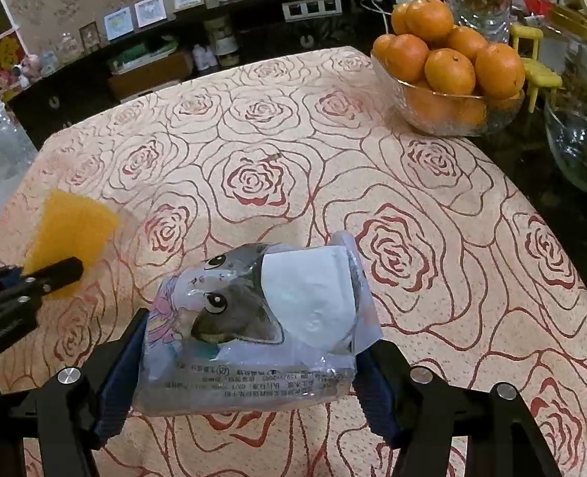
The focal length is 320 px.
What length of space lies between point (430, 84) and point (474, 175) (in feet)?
0.302

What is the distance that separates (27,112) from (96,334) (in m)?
1.445

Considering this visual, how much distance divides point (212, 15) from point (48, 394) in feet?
4.253

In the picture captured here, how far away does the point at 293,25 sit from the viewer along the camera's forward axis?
1022 millimetres

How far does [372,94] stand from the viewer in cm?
38.1

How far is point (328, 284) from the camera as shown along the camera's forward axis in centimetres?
9.2

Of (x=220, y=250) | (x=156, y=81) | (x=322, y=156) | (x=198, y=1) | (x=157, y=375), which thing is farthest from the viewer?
(x=156, y=81)

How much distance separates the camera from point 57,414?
5.0 cm

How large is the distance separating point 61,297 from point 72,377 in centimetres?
16.8

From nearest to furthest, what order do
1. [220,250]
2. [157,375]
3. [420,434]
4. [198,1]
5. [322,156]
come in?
1. [420,434]
2. [157,375]
3. [220,250]
4. [322,156]
5. [198,1]

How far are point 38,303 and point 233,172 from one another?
217 mm

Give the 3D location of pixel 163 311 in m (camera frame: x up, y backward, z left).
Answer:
(-0.023, -0.091, 0.040)

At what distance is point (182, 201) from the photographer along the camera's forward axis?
29.0 cm

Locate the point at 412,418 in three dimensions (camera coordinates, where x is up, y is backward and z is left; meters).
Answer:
(-0.044, -0.067, -0.031)

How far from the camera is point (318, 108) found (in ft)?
1.220

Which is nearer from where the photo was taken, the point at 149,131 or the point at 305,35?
the point at 149,131

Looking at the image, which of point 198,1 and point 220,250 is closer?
point 220,250

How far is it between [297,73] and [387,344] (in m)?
0.466

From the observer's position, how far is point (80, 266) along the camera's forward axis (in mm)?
189

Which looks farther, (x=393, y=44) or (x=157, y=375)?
(x=393, y=44)

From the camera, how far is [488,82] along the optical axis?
21.8cm

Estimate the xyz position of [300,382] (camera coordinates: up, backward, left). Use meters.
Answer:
(-0.040, -0.084, -0.003)

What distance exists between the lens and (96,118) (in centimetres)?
48.7
